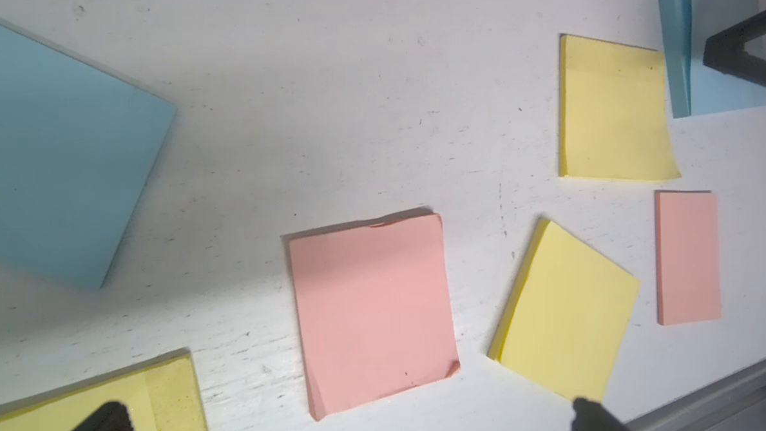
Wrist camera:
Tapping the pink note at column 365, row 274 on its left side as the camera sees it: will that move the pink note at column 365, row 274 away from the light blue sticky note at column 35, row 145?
Yes
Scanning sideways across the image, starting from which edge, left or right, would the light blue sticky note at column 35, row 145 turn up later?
Right
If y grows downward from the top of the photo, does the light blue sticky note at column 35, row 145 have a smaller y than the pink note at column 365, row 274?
Yes
